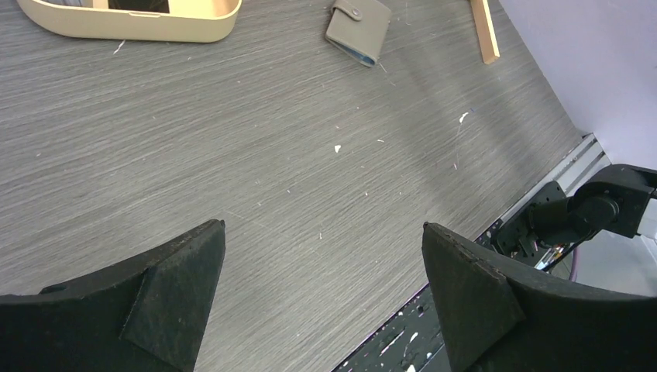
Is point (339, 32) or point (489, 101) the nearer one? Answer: It's point (339, 32).
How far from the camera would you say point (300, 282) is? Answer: Roughly 33.0 cm from the viewpoint.
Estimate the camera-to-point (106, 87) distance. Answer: I'd estimate 30.3 cm.
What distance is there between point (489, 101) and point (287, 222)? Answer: 40.7 cm
